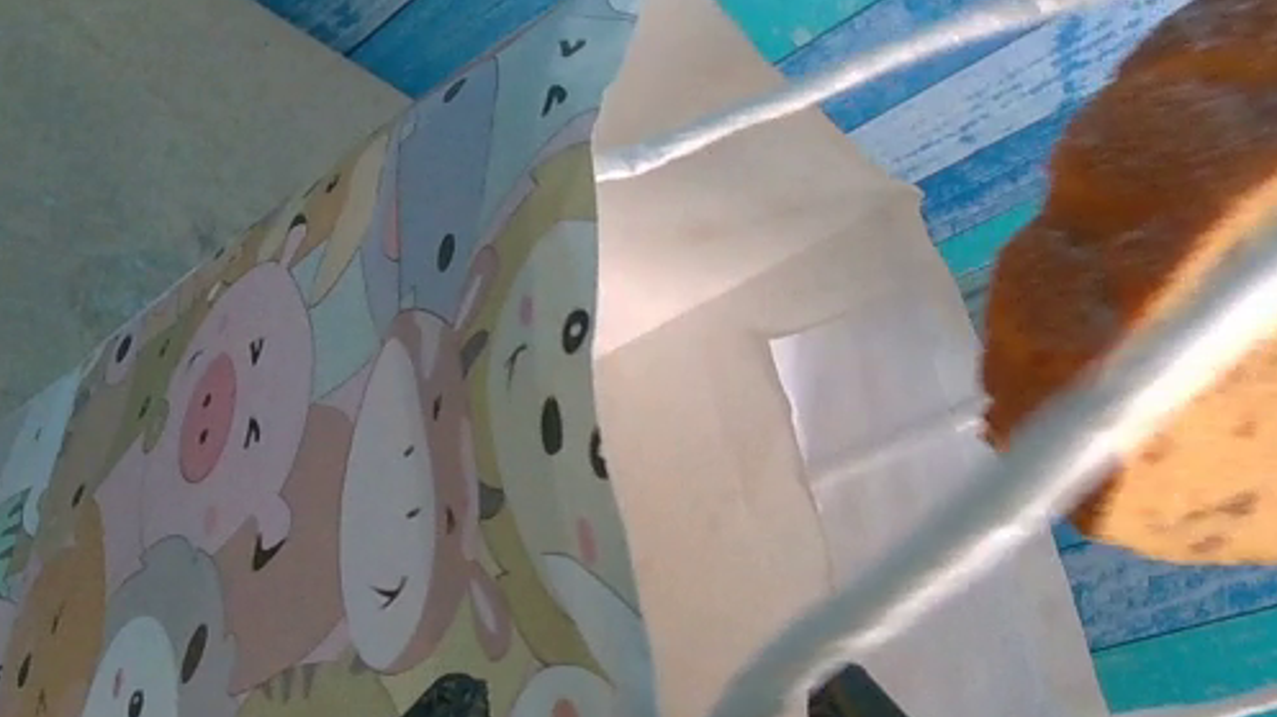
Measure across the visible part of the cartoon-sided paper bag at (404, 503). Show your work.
Physical span ≈ 22.3 cm
Edge pixels: (31, 406), (799, 606)
Span in the image = sqrt((799 - 31)^2 + (606 - 406)^2) = 794 px
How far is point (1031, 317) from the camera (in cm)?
11.3
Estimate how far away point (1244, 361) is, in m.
0.112
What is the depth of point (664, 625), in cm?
27.6
